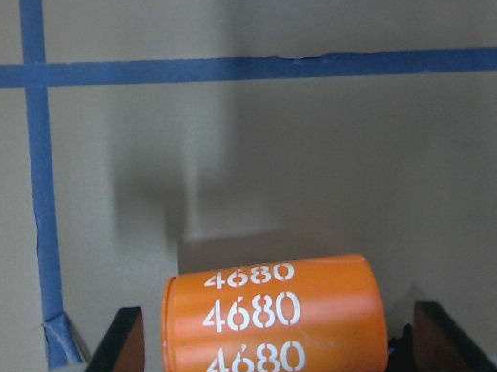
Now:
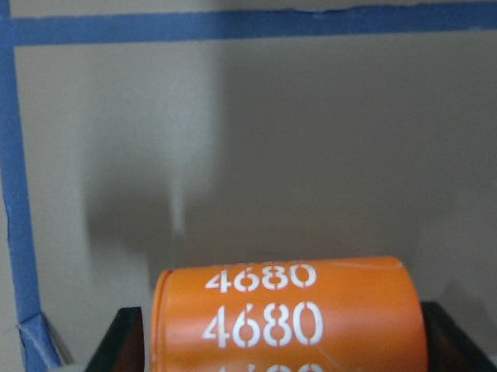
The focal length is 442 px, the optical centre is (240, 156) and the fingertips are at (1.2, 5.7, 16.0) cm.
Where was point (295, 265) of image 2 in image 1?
[277, 265]
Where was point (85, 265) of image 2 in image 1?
[103, 271]
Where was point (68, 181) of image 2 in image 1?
[90, 199]
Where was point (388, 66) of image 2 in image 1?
[355, 102]
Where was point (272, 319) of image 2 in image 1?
[259, 307]
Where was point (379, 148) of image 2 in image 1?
[349, 169]
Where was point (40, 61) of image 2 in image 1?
[69, 99]
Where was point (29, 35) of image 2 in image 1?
[60, 78]
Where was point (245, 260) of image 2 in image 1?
[237, 265]
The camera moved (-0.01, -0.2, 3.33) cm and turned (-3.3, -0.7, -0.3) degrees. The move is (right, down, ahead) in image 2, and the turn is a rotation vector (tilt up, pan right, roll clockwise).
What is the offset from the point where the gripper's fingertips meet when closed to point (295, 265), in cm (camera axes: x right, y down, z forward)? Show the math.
Match in image 1: (277, 265)
Lens distortion: small
Without the rotation = (277, 265) rotated by (3.3, 0.7, 0.3) degrees = (281, 239)
Parallax in y = 239 − 265 = -26 px
Pixels from centre = 239 − 156 = 83 px
Depth = (focal length × move down − pixels from centre × move ahead) / parallax = (442 × (-0.2) − 83 × 3.33) / (-26) = (-88.4 − 276.39) / (-26) = -364.79 / (-26) = 14.0 cm
Right of the camera = (x − centre x) × depth / focal length = (295 − 240) × 14.0 / 442 = 1.7 cm
Down from the camera = (y − centre y) × depth / focal length = (265 − 156) × 14.0 / 442 = 3.5 cm
From the fingertips = (right, down, depth) − fingertips = (1.7, 3.5, 14.0) − (1.2, 5.7, 16.0) = (0.5, -2.2, -2.0) cm
Would the fingertips close on that exact spot? no
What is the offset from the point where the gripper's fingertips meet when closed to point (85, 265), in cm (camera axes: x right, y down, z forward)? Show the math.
Match in image 1: (103, 271)
Lens distortion: small
Without the rotation = (103, 271) rotated by (3.3, 0.7, 0.3) degrees = (110, 243)
Parallax in x = 110 − 85 = 25 px
Pixels from centre = 110 − 240 = -130 px
Depth = (focal length × move right − pixels from centre × move ahead) / parallax = (442 × (-0.01) − (-130) × 3.33) / 25 = (-4.42 − (-432.9)) / 25 = 428.48 / 25 = 17.1 cm
Right of the camera = (x − centre x) × depth / focal length = (85 − 240) × 17.1 / 442 = -6.0 cm
Down from the camera = (y − centre y) × depth / focal length = (265 − 156) × 17.1 / 442 = 4.2 cm
From the fingertips = (right, down, depth) − fingertips = (-6.0, 4.2, 17.1) − (1.2, 5.7, 16.0) = (-7.2, -1.5, 1.1) cm
Would the fingertips close on that exact spot? no
